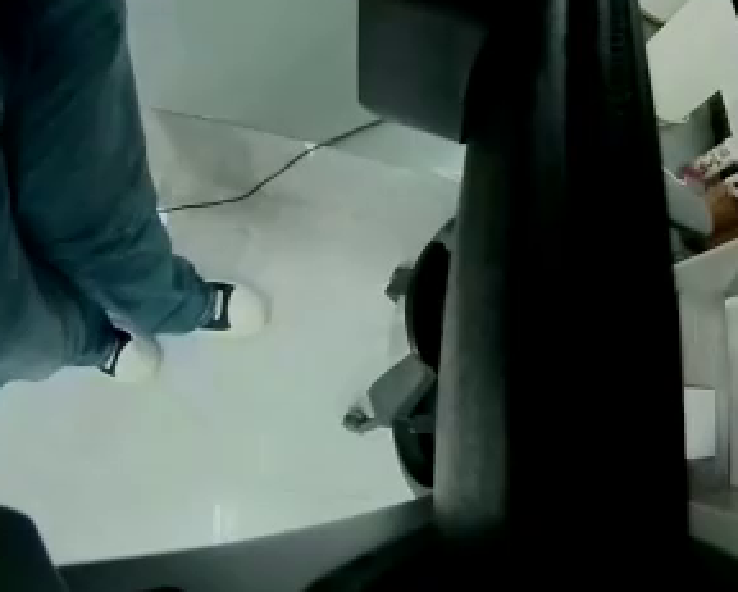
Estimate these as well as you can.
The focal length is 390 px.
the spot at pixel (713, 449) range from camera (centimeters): 72.7
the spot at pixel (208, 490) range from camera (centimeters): 97.3
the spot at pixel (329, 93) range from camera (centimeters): 81.1
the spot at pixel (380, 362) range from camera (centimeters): 107.3
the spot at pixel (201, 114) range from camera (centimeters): 93.5
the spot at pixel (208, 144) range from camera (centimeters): 113.9
